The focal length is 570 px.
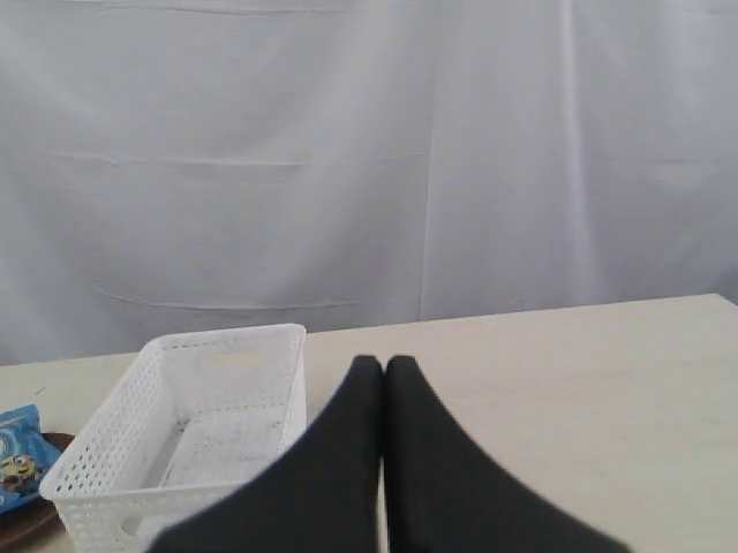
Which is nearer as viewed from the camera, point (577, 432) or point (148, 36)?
point (577, 432)

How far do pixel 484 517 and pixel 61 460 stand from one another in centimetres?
38.4

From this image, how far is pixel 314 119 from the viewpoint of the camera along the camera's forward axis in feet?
3.10

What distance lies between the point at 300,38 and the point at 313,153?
0.598 ft

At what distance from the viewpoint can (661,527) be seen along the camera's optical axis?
0.40m

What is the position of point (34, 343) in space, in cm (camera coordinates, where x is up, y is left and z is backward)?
(-16.6, 61.5, -105.7)

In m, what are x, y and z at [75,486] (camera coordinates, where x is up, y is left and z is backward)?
(-0.151, 0.189, -0.371)

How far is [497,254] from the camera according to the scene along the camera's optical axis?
3.428ft

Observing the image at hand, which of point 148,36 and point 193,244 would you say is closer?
point 148,36

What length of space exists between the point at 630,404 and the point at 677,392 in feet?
0.17

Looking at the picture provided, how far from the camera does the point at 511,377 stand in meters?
0.59

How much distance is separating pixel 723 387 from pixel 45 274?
103.1cm

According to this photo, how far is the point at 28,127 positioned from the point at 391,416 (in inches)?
40.10

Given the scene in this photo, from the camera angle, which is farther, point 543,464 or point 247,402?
point 247,402

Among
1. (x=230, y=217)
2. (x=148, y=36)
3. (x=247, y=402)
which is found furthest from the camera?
(x=230, y=217)

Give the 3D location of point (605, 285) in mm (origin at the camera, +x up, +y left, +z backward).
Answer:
(-59, -446, -1073)

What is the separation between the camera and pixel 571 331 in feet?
2.20

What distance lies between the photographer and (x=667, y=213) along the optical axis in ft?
3.37

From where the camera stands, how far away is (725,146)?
983 millimetres

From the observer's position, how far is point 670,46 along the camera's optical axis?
36.10 inches

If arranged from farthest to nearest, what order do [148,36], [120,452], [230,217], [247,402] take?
[230,217], [148,36], [247,402], [120,452]

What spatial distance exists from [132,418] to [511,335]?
1.374 feet

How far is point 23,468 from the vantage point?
0.46 m
